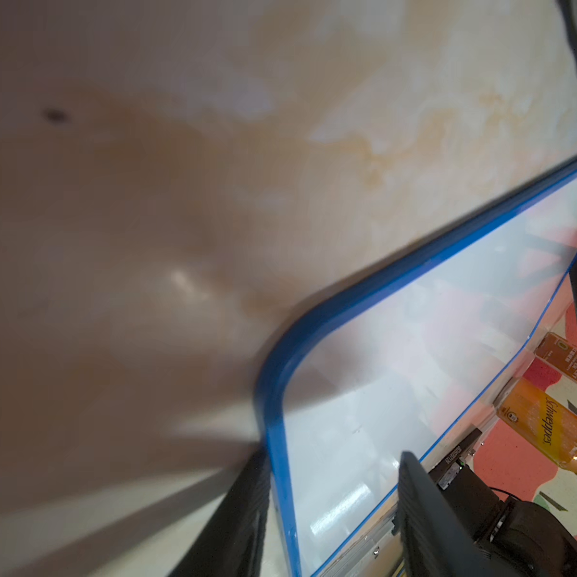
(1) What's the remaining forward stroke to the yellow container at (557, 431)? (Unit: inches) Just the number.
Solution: 8.8
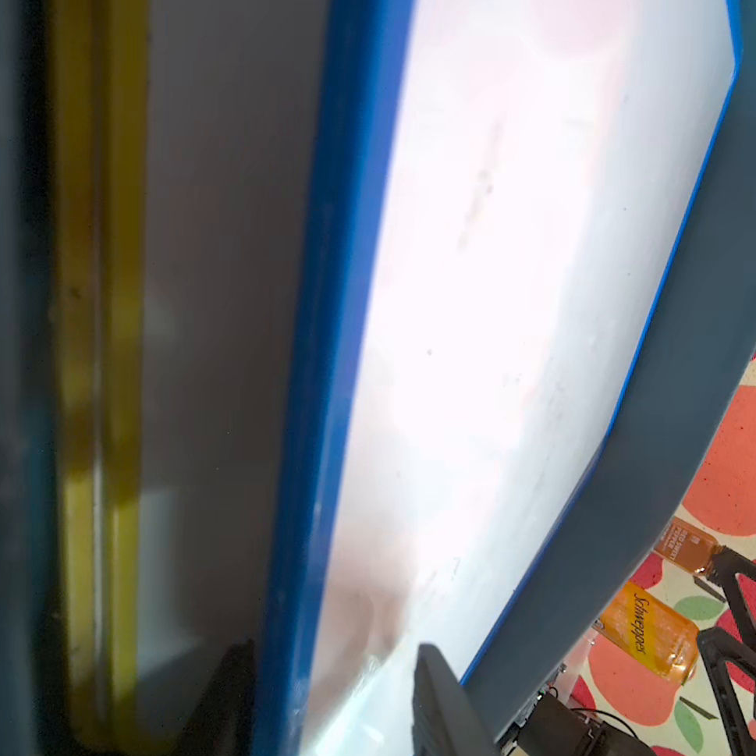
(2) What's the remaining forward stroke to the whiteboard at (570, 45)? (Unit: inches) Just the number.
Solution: 1.1
